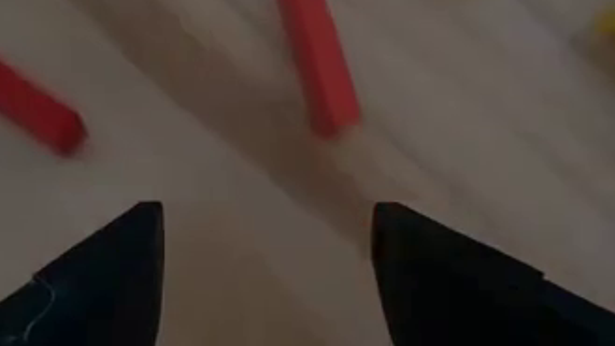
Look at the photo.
### What depth does the camera see the point at (578, 229) at?
Roughly 25.6 cm.

### How far back from the lens is the point at (320, 30)?
Roughly 22.8 cm.

### Distance of the point at (38, 315) from the lens?
Roughly 6.3 cm.

### For my depth test, please say which of the point at (470, 21) and the point at (182, 225) is the farther object.
The point at (470, 21).

### Depth estimate for the point at (479, 180), please.
Roughly 25.3 cm.

